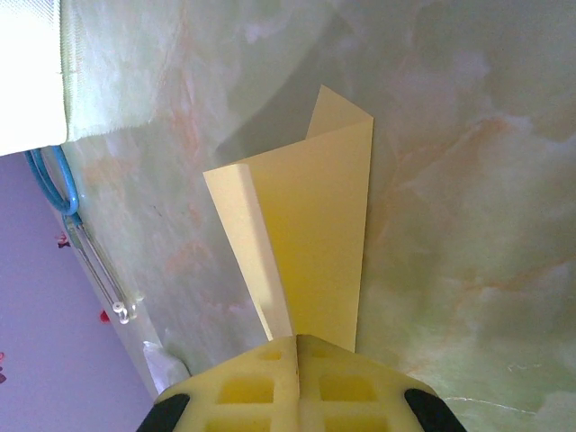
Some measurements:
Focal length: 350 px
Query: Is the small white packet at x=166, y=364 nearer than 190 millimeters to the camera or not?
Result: no
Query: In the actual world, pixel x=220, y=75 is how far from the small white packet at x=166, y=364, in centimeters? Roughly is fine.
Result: ~29 centimeters
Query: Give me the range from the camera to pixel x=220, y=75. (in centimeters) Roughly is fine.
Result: ~13 centimeters
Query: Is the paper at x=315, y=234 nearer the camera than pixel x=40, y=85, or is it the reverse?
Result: the paper at x=315, y=234
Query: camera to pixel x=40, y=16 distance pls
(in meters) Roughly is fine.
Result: ~0.21 meters
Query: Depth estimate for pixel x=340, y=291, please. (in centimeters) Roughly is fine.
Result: ~12 centimeters
